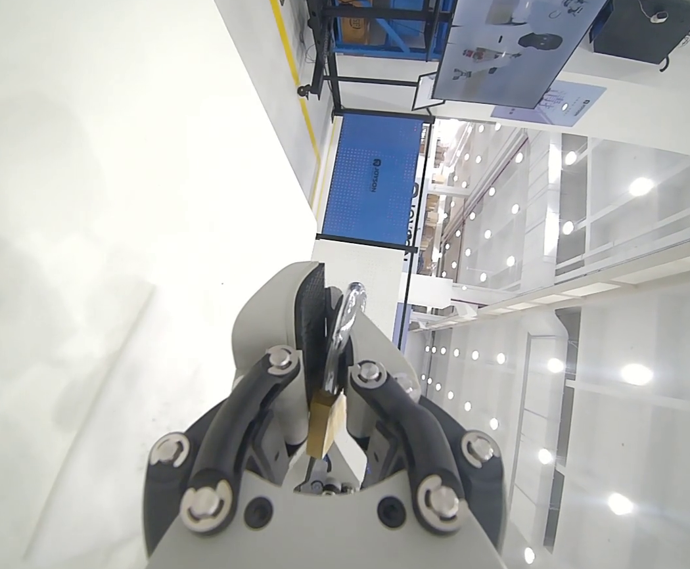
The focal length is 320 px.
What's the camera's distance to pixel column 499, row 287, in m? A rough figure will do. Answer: Approximately 5.98 metres.
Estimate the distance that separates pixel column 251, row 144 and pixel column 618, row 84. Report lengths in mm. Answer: Approximately 3686 millimetres.
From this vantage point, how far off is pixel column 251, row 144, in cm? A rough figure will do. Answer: Approximately 36 centimetres.
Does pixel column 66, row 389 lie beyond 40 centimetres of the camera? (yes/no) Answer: No.
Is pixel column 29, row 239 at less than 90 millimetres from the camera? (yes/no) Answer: No.
